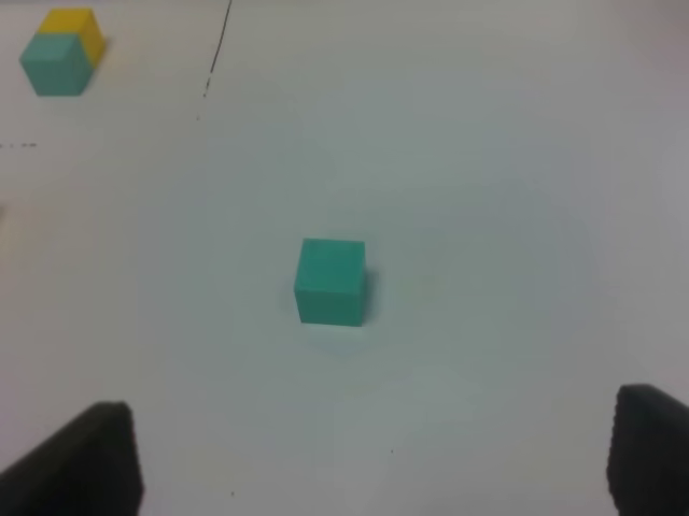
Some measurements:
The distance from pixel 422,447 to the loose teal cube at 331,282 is 9.2 cm.
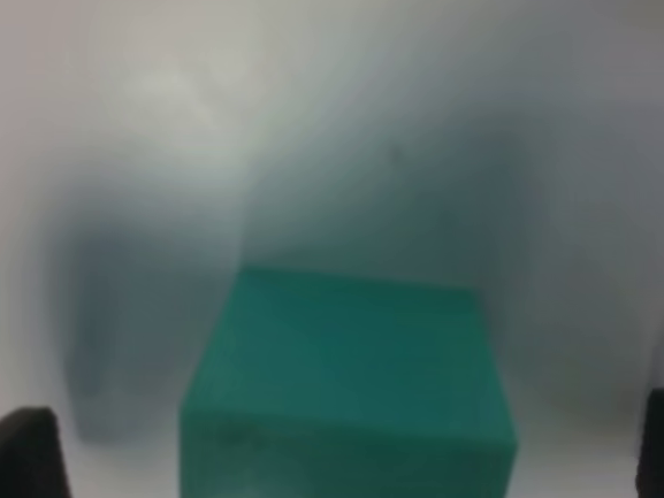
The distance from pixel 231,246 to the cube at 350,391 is 3.5 cm.
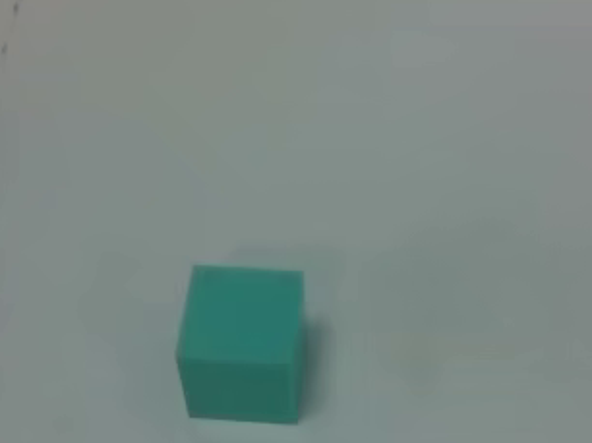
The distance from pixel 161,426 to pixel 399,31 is 22.8 cm.
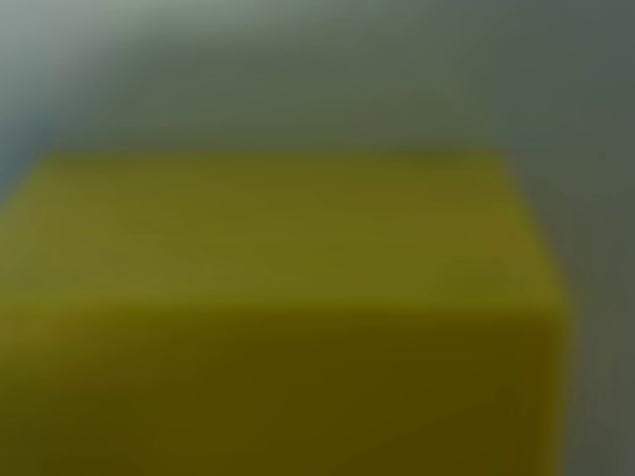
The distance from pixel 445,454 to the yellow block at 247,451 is 1.4 cm.
